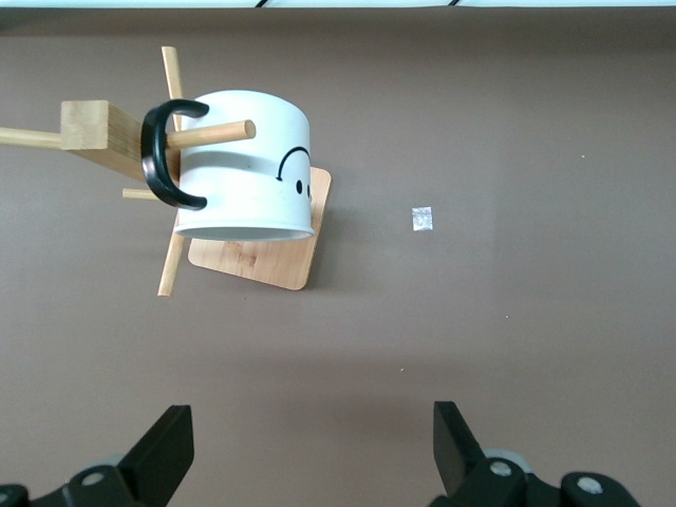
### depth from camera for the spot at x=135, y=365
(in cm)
About 54.4 centimeters.

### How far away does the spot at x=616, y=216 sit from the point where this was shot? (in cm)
About 50.5 centimeters.

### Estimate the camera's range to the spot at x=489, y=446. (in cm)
About 50.3 centimeters.

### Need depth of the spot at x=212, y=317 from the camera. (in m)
About 0.539 meters.

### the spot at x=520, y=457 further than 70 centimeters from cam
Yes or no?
No.

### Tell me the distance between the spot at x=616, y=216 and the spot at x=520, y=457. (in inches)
About 12.7 inches.

